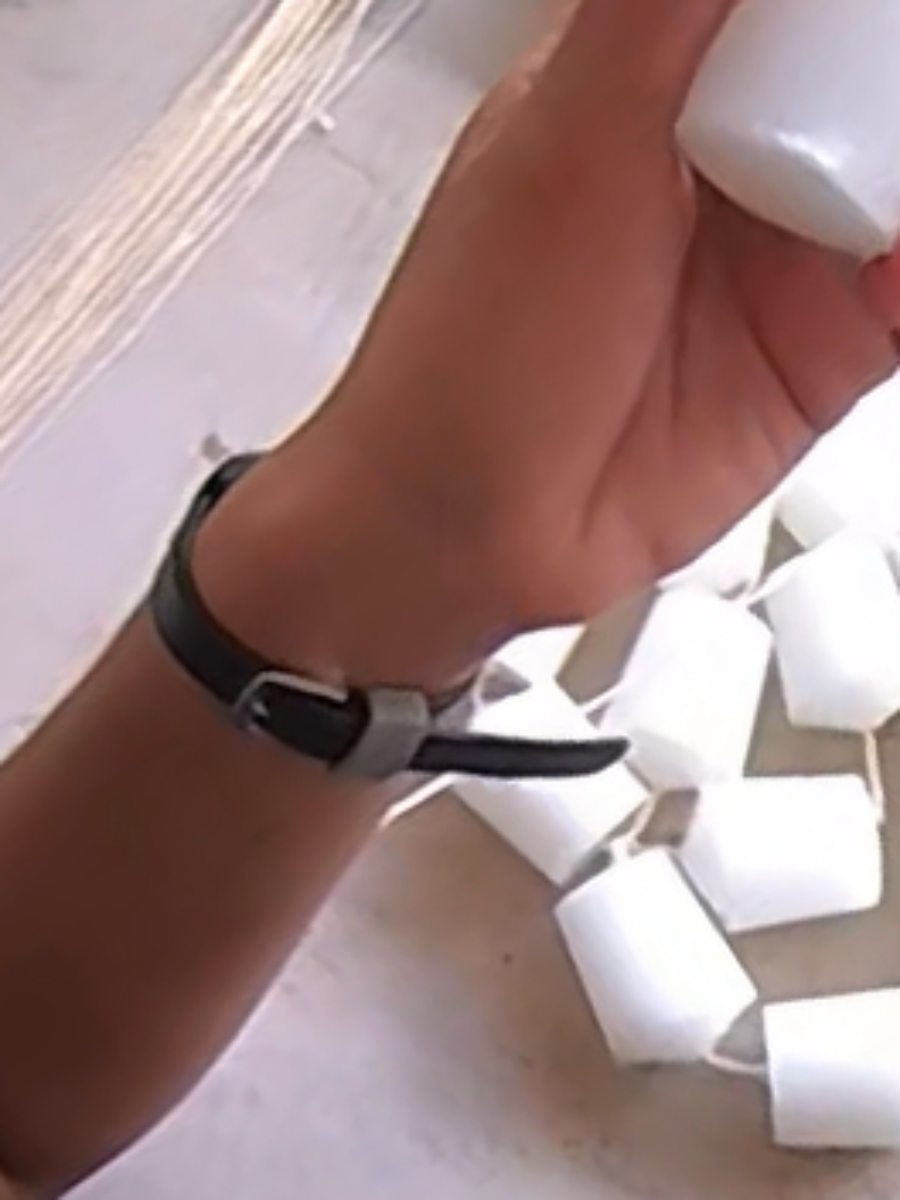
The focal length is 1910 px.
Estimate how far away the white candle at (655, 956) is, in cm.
48.7
